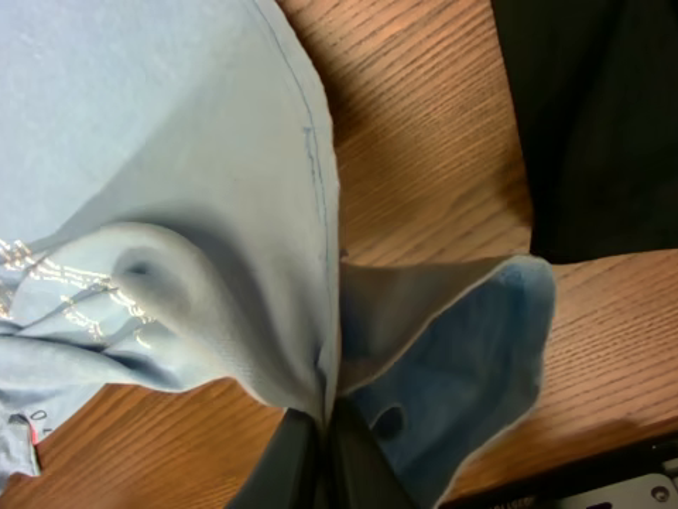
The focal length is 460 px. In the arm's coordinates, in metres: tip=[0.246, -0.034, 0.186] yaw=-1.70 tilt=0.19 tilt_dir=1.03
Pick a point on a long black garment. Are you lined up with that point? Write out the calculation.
Long black garment: pixel (644, 75)
Going straight down, the gripper lands at: (381, 199)
Error right in the picture: about 0.123 m
Error up in the picture: about 0.070 m
Picture right, in the arm's axes = (cos(yaw), sin(yaw)) = (cos(-1.70), sin(-1.70)) = (-0.129, -0.992)
Picture up, in the arm's axes = (-sin(yaw), cos(yaw)) = (0.992, -0.129)
Move = error right * picture right + error up * picture up = 0.123 * (-0.129, -0.992) + 0.070 * (0.992, -0.129) = (0.054, -0.131) m
Goal = tip + move = (0.246, -0.034) + (0.054, -0.131) = (0.300, -0.165) m
Length of the move = sqrt(0.054^2 + (-0.131)^2) = 0.142 m
Lined up (within 0.02 m)? 0.142 >= 0.02, so no
